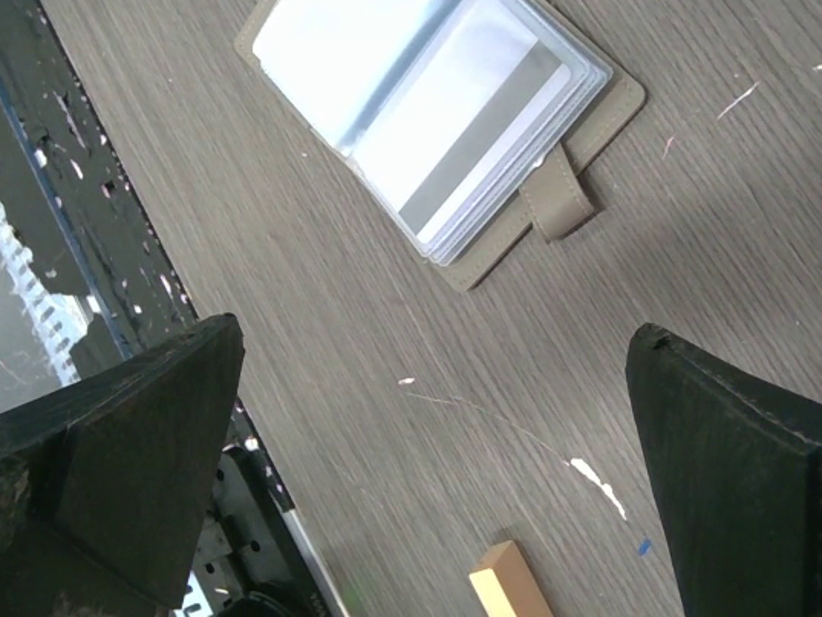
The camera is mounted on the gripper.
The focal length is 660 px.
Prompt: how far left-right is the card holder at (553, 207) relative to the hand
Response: 4.2 cm right

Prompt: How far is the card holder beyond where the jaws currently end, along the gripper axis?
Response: 8.4 cm

